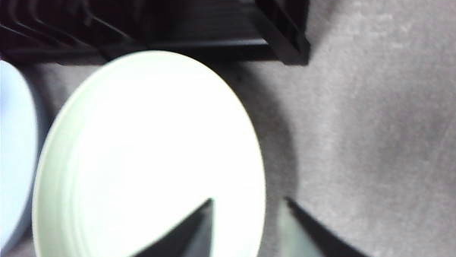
the plate at x=152, y=138 offset from the gripper tips along pointing direction (centimetres) = 13
the plate at x=152, y=138 horizontal offset from tool tip (centimetres) = left 7
